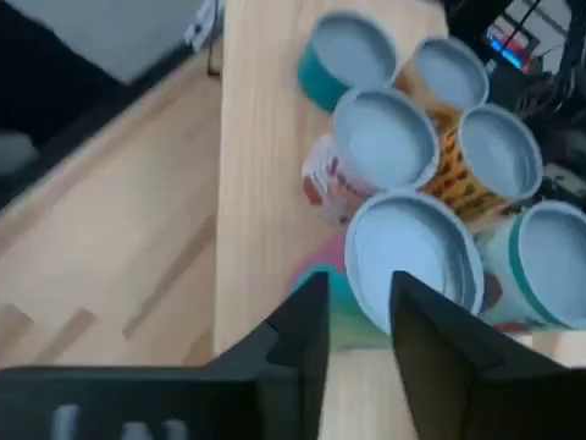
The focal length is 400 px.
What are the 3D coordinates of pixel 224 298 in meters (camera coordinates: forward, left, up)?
(0.209, 0.035, -0.041)

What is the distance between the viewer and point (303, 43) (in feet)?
0.927

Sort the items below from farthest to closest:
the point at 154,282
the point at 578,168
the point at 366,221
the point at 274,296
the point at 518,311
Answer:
the point at 154,282
the point at 578,168
the point at 274,296
the point at 518,311
the point at 366,221

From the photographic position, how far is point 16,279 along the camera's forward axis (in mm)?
318

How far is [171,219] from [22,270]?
11.7 centimetres

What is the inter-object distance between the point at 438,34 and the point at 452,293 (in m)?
0.267

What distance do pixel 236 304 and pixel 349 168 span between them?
9.2 centimetres

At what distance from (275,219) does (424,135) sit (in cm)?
9.7

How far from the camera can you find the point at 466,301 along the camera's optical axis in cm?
15.2

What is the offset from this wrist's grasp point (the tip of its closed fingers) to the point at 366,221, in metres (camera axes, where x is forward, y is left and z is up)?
(0.041, -0.008, 0.018)

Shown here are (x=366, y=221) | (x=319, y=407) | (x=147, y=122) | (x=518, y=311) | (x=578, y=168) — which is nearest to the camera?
(x=319, y=407)

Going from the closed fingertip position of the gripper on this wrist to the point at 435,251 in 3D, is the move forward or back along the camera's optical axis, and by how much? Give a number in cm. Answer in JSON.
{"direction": "forward", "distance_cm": 4.9}

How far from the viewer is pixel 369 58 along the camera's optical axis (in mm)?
254

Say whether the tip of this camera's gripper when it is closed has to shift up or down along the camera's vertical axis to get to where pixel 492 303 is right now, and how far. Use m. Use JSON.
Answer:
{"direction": "down", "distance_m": 0.023}

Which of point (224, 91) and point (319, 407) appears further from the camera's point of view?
point (224, 91)

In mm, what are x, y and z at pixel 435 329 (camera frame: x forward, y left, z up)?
(71, -26, -20)

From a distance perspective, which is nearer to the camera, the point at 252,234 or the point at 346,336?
the point at 346,336

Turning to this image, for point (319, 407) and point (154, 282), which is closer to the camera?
point (319, 407)

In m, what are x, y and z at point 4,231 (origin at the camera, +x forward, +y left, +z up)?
(0.327, 0.226, -0.009)

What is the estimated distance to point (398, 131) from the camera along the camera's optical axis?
213mm

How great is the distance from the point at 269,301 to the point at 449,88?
183 millimetres

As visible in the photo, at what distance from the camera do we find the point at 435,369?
72 mm

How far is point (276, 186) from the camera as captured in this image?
239 mm

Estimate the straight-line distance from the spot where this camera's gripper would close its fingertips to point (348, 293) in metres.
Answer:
0.028

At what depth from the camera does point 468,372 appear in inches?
2.31

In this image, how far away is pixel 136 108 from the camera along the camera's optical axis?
393mm

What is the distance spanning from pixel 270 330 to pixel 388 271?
8.6 centimetres
